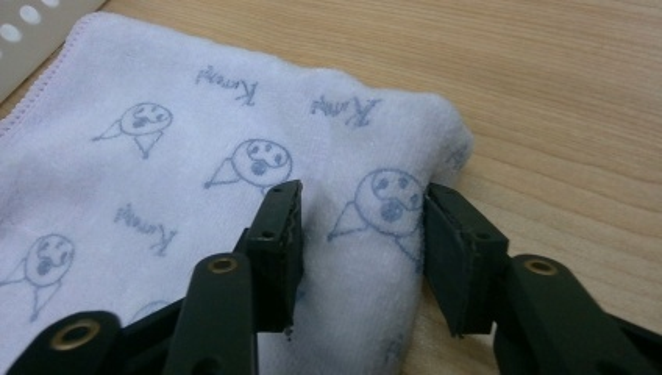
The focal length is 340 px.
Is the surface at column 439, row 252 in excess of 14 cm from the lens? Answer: No
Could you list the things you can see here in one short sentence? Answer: A pale printed cloth, a black two-fingered gripper, a wood-grain surface and part of a white object with holes.
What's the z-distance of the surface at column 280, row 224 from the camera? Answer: 7.0 cm
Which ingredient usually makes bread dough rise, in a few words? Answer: Yeast, usually
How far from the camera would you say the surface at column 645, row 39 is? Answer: 12.9 cm
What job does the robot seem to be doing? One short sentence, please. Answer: It seems to be gripping or handling a piece of cloth on a table, perhaps to fold or move it.
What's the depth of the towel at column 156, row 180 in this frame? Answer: 11.5 cm
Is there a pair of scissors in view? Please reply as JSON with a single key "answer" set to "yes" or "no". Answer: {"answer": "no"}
